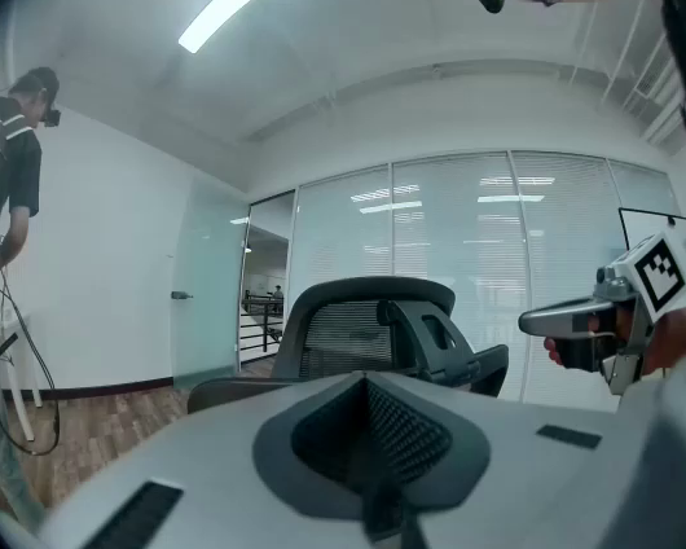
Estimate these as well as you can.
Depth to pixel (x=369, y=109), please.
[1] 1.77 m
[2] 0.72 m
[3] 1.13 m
[1]
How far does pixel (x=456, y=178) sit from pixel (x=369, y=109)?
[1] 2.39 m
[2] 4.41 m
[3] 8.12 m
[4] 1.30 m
[4]
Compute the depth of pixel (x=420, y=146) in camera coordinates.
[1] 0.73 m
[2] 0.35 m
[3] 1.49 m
[3]
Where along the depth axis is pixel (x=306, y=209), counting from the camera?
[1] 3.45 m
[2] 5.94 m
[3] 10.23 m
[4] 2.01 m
[4]
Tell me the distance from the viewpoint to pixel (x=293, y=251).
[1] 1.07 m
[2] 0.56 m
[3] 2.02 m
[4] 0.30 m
[3]
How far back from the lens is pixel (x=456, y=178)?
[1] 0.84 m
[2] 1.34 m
[2]
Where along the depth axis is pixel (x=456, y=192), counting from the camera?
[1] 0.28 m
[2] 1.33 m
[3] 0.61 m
[2]
